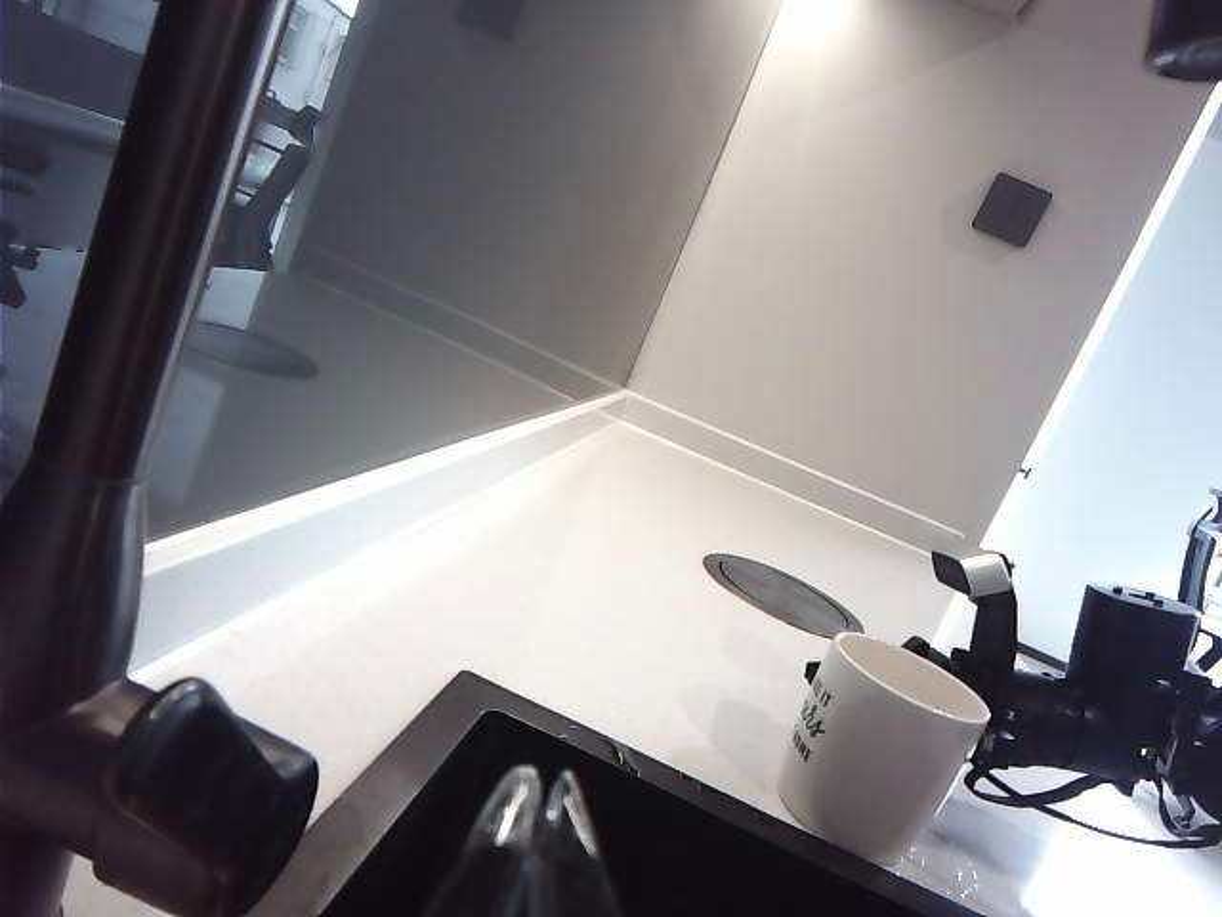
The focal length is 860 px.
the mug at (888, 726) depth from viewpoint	43.5cm
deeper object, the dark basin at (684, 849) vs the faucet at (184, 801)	The dark basin
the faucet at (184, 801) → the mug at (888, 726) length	35.6cm
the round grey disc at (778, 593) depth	83.4cm
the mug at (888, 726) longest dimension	11.4cm
